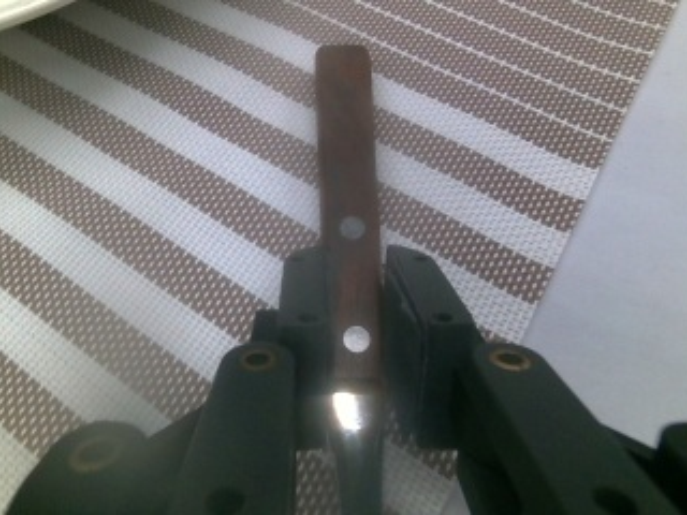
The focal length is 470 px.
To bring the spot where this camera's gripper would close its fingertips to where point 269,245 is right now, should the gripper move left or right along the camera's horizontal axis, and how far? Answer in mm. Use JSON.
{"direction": "left", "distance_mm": 21}

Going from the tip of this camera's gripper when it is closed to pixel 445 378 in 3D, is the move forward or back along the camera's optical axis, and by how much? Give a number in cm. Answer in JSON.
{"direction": "back", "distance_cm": 4.1}

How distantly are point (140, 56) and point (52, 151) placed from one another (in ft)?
0.138

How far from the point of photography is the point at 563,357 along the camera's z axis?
0.363 ft

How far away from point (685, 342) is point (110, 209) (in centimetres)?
14.7

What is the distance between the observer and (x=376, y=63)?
0.147 m

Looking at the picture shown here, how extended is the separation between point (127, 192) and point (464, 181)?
0.304 ft

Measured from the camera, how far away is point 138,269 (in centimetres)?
11.6

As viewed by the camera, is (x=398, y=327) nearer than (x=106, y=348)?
Yes

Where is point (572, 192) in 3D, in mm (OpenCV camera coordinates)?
(61, -18, 129)

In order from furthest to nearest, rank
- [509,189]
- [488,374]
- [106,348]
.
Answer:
[509,189] → [106,348] → [488,374]

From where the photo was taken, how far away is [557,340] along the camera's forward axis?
11.2cm

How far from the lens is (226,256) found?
0.389 feet

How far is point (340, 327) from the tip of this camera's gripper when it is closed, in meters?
0.025

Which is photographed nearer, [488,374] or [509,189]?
[488,374]

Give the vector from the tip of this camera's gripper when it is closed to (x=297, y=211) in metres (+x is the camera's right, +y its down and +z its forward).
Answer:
(-0.014, -0.019, 0.011)

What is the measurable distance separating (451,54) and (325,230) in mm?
86

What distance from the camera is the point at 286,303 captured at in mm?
76

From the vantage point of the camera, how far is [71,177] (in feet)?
0.417

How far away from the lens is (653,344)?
11.3cm

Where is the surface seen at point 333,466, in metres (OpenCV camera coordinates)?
(-0.002, 0.039, 0.086)

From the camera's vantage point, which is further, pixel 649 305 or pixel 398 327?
pixel 649 305

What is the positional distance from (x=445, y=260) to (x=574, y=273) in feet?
0.104

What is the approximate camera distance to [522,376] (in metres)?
0.063

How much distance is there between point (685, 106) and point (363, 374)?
0.130 metres

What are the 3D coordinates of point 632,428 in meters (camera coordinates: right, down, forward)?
(0.062, 0.037, 0.105)

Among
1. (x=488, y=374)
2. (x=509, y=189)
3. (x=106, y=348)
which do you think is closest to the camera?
(x=488, y=374)
